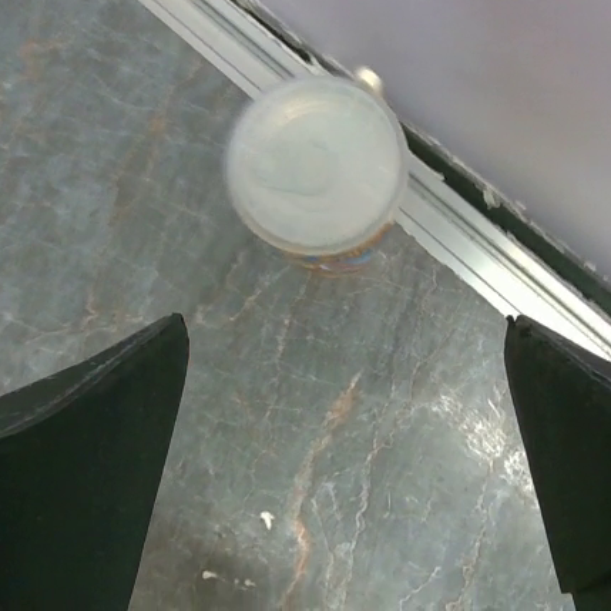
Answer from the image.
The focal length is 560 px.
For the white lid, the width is 6.5 centimeters.
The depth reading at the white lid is 20.0 centimeters.
